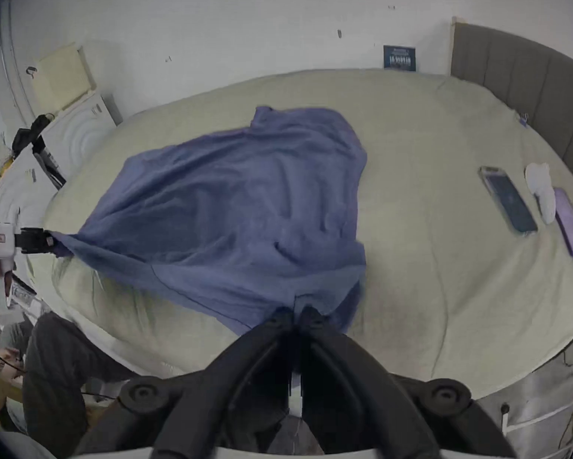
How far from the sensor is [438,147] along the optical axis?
1.009ft

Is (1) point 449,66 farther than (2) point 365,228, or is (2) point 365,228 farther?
(1) point 449,66

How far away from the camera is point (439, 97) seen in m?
0.433

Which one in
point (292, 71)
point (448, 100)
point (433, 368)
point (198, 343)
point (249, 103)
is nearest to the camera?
point (433, 368)

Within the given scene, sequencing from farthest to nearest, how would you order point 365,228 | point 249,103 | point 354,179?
point 249,103
point 354,179
point 365,228

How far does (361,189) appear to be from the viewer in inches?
11.34

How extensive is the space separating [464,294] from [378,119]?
0.387 metres

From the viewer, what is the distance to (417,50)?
0.665 meters

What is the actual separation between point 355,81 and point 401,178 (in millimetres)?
549

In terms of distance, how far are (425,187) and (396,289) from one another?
0.168 metres

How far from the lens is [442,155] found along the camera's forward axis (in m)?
0.295

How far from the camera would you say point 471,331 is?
0.484 feet

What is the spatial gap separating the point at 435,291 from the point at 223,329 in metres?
0.226

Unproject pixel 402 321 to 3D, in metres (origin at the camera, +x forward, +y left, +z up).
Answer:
(0.180, -0.115, -0.094)

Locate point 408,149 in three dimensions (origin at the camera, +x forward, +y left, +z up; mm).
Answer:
(318, -218, 141)

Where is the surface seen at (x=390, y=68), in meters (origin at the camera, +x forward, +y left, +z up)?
(0.778, -0.519, 0.813)

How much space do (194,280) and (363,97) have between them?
0.592 meters

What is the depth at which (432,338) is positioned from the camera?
6.31 inches

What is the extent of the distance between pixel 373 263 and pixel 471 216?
0.171 m

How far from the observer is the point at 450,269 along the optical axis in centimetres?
19.4

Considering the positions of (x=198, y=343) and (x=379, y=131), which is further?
(x=379, y=131)

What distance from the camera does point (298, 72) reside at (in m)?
0.837

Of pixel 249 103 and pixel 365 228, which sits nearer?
pixel 365 228
